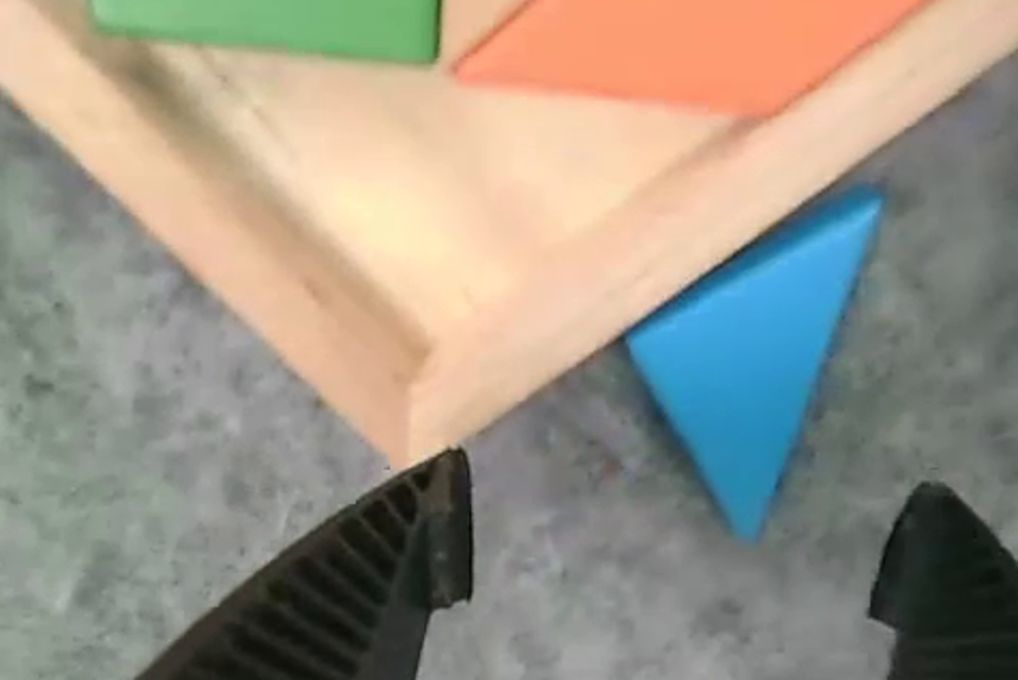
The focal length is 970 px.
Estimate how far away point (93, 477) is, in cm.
14.4
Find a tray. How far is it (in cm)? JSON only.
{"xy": [551, 277], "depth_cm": 12.5}
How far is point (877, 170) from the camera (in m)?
0.125
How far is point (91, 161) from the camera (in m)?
0.112
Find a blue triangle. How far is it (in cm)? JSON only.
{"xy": [753, 344], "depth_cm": 12.5}
